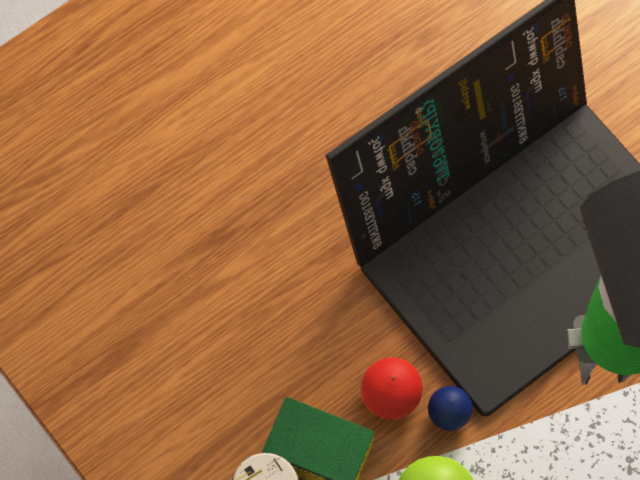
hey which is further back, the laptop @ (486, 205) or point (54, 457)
Point (54, 457).

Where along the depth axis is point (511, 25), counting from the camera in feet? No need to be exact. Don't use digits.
Seven feet.

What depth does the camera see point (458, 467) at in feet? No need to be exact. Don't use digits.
Seven feet.

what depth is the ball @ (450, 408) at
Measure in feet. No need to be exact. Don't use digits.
Seven feet.

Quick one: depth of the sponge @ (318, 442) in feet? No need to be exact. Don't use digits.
Seven feet.

